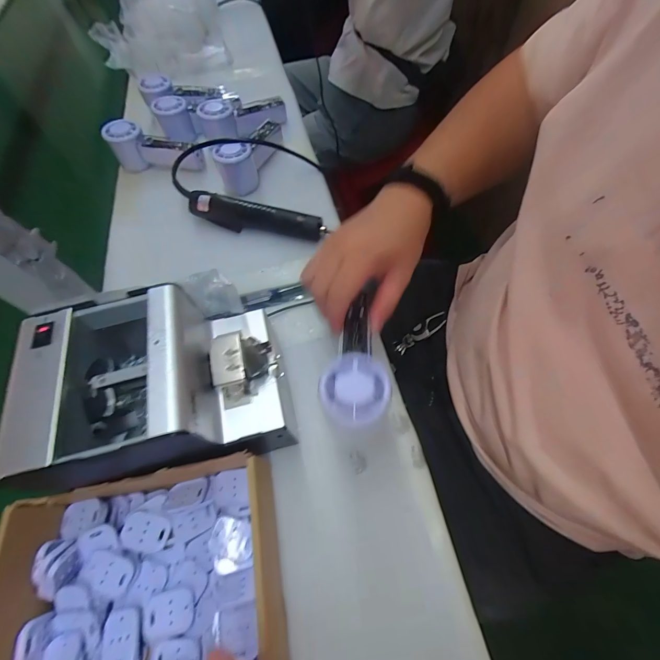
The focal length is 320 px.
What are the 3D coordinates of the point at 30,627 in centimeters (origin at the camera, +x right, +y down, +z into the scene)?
(-22.9, 22.7, 24.8)

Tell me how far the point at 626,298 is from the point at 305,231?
1.170 ft

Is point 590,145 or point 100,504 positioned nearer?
point 590,145

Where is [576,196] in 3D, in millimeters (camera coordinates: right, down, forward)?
(167, -90, 219)

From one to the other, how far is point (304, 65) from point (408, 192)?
37.67 inches

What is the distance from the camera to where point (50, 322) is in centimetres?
25.7

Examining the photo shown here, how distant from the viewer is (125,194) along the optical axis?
23.49 inches

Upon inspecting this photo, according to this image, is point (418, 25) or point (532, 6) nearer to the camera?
point (418, 25)

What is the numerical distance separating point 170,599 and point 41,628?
0.09 meters

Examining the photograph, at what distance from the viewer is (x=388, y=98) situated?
0.74 m

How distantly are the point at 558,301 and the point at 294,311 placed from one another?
0.28 metres

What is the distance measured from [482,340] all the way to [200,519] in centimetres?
31.3

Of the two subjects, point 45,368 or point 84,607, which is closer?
point 45,368

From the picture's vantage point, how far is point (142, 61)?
0.73 m

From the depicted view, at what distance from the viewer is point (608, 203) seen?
202 mm

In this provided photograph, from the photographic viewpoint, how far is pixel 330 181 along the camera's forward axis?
0.89m

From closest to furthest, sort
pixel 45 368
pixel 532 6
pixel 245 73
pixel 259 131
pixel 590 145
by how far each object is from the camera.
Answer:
pixel 590 145 → pixel 45 368 → pixel 259 131 → pixel 245 73 → pixel 532 6

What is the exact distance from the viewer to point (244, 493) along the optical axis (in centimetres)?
29.8

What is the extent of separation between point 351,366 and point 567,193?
19.7cm

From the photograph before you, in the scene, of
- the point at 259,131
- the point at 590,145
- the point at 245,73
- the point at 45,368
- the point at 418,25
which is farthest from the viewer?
the point at 245,73

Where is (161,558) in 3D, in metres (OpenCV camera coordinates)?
(-0.150, 0.204, 0.289)

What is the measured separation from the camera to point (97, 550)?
0.28 m

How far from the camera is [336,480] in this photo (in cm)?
32.4
